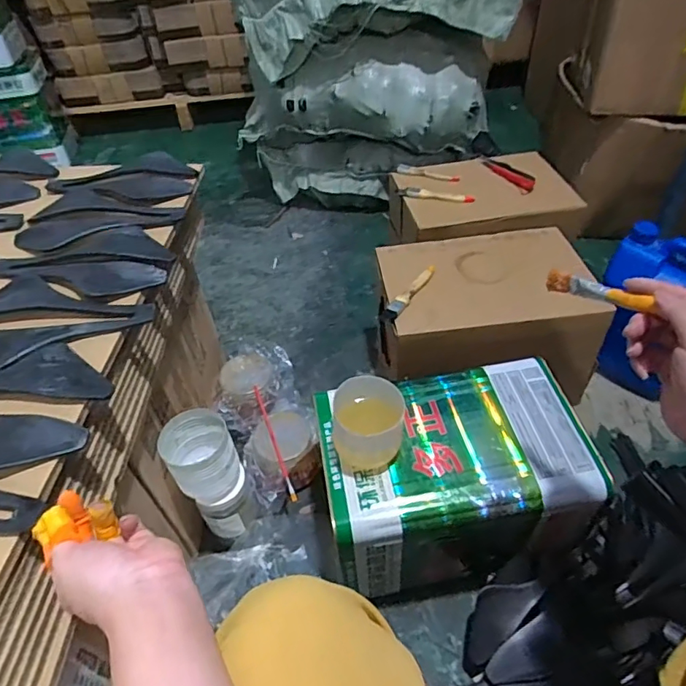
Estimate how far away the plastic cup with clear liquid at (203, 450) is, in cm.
72.1
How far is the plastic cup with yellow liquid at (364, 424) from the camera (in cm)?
63.8
